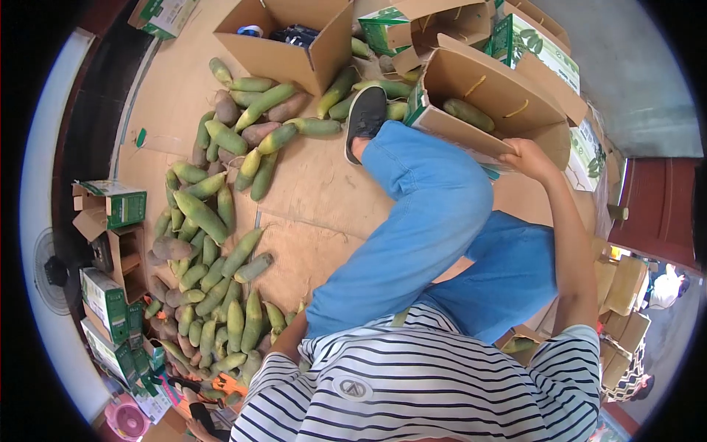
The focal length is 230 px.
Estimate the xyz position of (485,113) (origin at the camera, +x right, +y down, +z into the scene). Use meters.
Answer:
(0.311, -0.269, 0.491)

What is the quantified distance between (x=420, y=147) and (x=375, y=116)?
0.296 metres

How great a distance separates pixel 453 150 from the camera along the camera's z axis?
1.005 feet

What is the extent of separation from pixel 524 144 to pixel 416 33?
56.1 cm

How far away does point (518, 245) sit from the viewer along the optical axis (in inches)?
14.43

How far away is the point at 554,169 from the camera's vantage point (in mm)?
270

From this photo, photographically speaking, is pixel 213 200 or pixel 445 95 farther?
pixel 213 200

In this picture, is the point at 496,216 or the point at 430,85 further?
the point at 496,216

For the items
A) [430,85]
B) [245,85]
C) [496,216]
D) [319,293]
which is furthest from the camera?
[245,85]

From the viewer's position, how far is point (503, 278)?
35.6 centimetres

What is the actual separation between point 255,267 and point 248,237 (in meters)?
0.101

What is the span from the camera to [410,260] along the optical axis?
0.956 ft

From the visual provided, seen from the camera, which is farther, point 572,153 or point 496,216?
point 572,153

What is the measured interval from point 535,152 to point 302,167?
0.630m

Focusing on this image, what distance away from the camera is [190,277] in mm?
622

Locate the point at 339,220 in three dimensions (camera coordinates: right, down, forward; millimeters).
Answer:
(-85, 13, 708)

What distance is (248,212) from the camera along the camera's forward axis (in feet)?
2.284

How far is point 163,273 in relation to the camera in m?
0.699

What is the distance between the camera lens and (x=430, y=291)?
0.477 meters

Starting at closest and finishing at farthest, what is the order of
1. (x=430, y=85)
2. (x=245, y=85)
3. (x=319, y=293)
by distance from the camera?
1. (x=319, y=293)
2. (x=430, y=85)
3. (x=245, y=85)

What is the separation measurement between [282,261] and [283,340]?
356mm

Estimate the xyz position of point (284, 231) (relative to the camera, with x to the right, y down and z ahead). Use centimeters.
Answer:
(-26.7, 5.0, 70.7)

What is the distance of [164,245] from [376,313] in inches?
28.61
